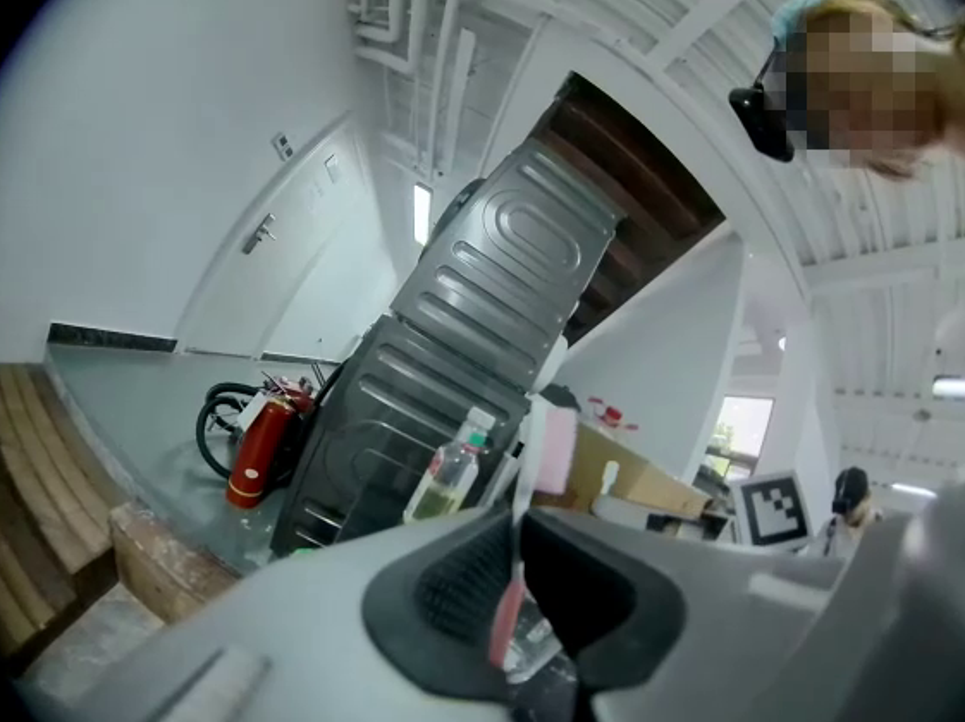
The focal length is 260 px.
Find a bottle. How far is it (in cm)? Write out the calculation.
Pixel: (441, 492)
Endpoints: (431, 460), (472, 482)
Size in the image = √((472 − 431)² + (482 − 460)²) = 47 px
Real size ≈ 6.8 cm
Depth = focal length × real size ÷ size in the image = 260 × 6.8 ÷ 47 = 37.6 cm
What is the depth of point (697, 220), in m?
1.318
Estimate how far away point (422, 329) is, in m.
0.681
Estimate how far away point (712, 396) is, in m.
1.032
